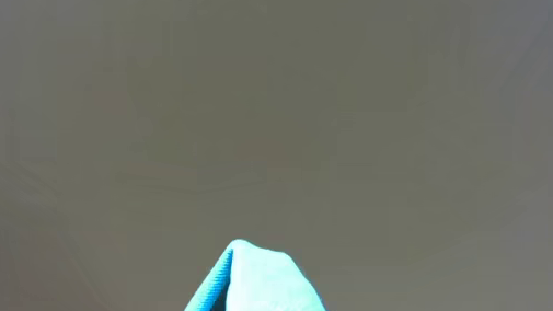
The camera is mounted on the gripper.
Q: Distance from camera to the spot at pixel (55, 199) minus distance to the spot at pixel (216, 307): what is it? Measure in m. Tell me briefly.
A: Roughly 0.276 m farther from the camera.
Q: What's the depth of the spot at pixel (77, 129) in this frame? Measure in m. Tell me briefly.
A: Roughly 0.313 m.
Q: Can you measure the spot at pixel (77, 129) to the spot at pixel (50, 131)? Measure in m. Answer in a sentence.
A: The distance is about 0.025 m.
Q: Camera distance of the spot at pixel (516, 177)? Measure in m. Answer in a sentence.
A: The spot at pixel (516, 177) sits about 0.330 m away.
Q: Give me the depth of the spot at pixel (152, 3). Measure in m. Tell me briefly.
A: Around 0.278 m.
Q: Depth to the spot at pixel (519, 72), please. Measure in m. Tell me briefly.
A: 0.298 m from the camera.
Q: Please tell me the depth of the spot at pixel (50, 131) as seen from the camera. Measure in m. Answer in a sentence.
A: Its depth is about 0.314 m.
